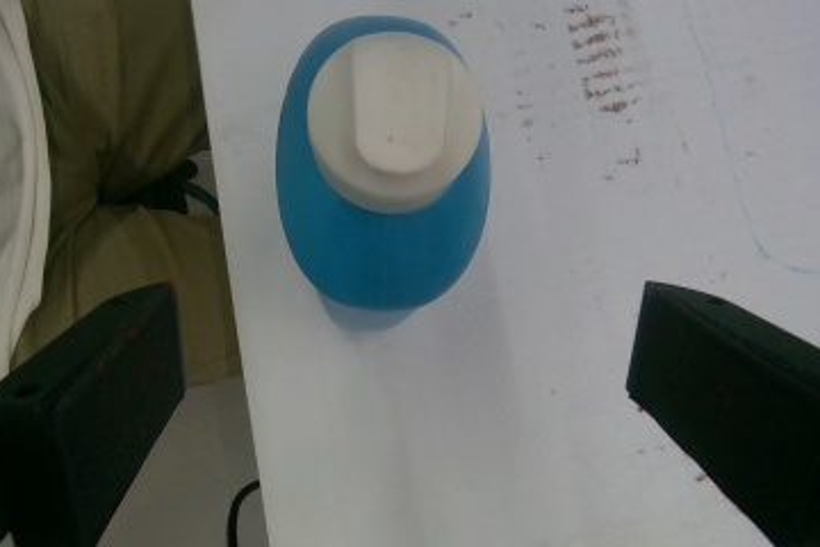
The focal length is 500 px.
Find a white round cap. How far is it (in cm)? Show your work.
Location: (395, 112)
Edge pixels: (308, 121), (481, 121)
Size in pixels = 481 - 308 = 173 px
Real size ≈ 3.1 cm
Depth = focal length * real size / size in pixels = 500 * 3.1 / 173 = 9.0 cm
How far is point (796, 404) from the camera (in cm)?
6.3
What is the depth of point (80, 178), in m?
0.379
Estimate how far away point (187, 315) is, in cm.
37.3
